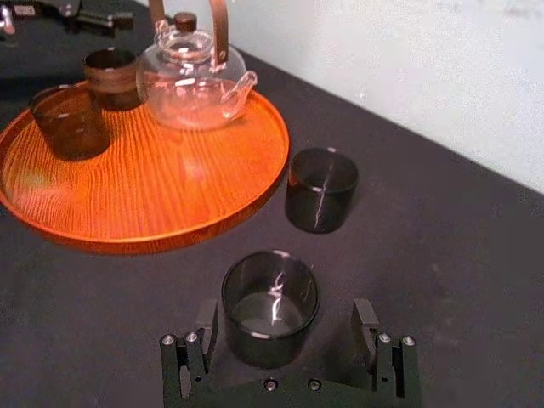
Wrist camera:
Operator: Say which is more distant from the camera: the bench at (442, 238) or the spot at pixel (393, 23). Reply in plain English.
Robot: It's the spot at pixel (393, 23).
Operator: Say which is more distant from the camera: the spot at pixel (157, 48) or the spot at pixel (265, 281). Reply in plain English.
Robot: It's the spot at pixel (157, 48).
Operator: Say which is more distant from the camera: the spot at pixel (448, 155) or the spot at pixel (128, 273). Reply in plain English.
Robot: It's the spot at pixel (448, 155).
Operator: What's the distance to the spot at pixel (153, 137) from the camera position? Reply in plain English.
Robot: It's about 16.4 inches away.
Operator: What distance separates the spot at pixel (507, 114) from the camera? Reply in plain English.
Robot: Somewhere near 15.4 inches.
Operator: Let me check the distance from the bench at (442, 238) to the spot at pixel (153, 137). Reply in plain English.
Robot: Roughly 13.8 inches in a straight line.
